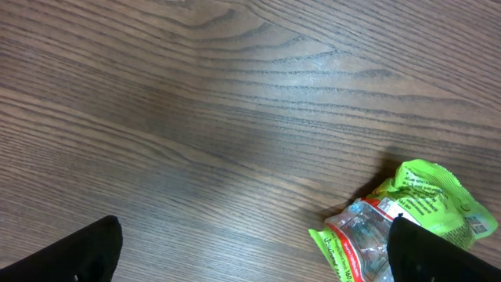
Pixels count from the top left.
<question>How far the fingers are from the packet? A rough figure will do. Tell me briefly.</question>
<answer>Looks like 19 centimeters.</answer>
